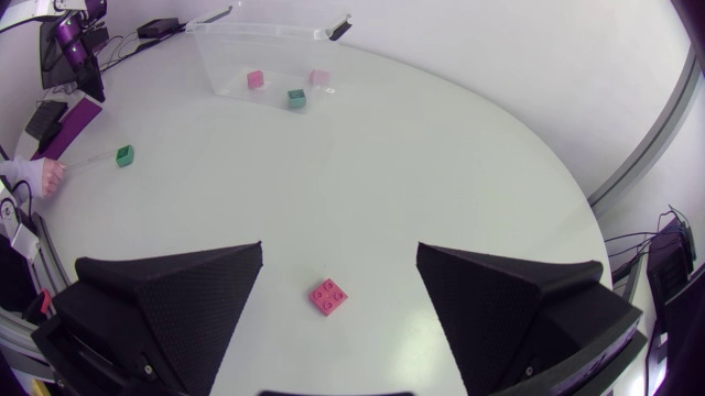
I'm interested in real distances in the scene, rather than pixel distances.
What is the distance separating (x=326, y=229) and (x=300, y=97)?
0.26 meters

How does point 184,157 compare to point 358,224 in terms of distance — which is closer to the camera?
point 358,224

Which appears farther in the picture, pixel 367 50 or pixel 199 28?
pixel 367 50

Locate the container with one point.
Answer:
(264, 40)

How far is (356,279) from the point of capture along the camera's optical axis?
29.1 centimetres

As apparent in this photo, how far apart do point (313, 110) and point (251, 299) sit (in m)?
0.35

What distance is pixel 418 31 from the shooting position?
22.53 inches

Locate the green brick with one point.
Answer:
[125,156]

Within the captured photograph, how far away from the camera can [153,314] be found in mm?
38

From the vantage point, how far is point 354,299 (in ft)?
0.91

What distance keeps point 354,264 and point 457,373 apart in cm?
20.5

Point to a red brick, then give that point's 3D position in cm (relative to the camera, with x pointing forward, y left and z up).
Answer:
(328, 296), at (25.7, 1.5, -12.3)

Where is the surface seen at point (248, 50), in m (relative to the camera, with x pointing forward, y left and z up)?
(0.360, 0.160, 0.231)

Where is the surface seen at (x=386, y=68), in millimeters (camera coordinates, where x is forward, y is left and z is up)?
(611, -116, 312)

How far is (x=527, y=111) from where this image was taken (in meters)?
0.58

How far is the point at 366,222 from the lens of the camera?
0.34 m

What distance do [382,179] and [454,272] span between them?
12.43 inches

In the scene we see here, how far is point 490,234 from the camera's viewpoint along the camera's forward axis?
0.35m

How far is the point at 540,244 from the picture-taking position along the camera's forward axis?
1.127 feet

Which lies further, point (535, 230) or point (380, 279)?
point (535, 230)
